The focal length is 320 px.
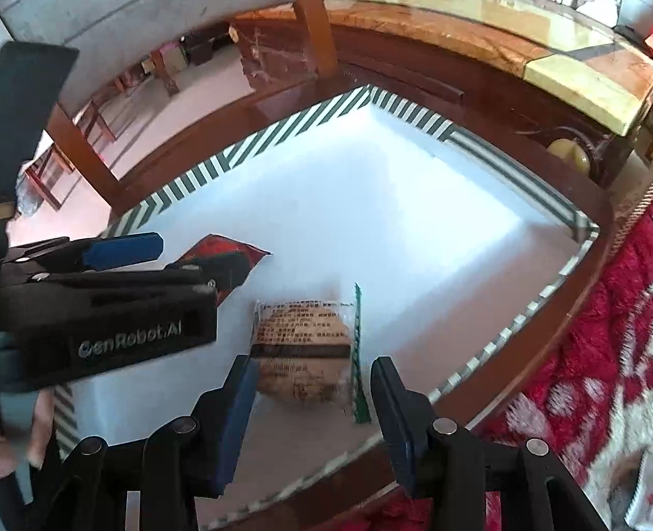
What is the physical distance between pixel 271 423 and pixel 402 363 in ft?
0.24

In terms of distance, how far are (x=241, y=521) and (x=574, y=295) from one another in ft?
0.75

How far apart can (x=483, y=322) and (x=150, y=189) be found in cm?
32.6

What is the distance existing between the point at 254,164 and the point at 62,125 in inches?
8.70

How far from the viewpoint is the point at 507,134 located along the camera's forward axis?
0.24 meters

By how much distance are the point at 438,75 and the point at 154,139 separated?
1.32m

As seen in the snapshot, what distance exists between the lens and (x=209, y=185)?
244 mm

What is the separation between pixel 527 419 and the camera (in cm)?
13.7

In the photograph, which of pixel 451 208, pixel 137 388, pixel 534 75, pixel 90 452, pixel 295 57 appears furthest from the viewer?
pixel 295 57

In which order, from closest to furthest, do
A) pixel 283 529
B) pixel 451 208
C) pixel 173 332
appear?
pixel 173 332
pixel 283 529
pixel 451 208

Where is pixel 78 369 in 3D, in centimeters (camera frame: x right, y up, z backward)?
(-6.9, -2.8, -6.7)

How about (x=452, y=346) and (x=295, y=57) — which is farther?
(x=295, y=57)

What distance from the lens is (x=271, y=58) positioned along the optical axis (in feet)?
3.28

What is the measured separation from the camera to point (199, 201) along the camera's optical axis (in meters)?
0.25

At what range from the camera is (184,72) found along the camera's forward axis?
1841 mm

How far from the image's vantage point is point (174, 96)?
1.58 meters

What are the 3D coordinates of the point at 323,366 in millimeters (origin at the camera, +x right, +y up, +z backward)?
(-1, -43, -135)

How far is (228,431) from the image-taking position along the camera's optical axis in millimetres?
75

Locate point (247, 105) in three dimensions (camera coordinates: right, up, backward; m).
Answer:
(-0.095, 0.200, -0.359)

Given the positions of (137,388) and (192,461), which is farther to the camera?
(137,388)

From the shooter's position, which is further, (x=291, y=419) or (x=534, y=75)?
(x=534, y=75)

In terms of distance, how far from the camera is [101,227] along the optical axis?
101.7 cm
